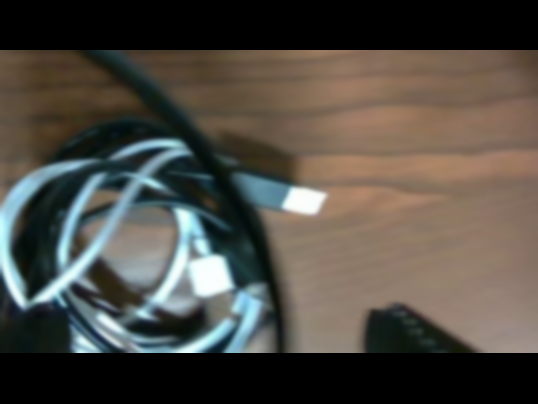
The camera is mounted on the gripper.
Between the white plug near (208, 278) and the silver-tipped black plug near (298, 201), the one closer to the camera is the white plug.
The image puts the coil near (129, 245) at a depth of 175 mm.
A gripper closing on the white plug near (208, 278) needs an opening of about 15 mm.
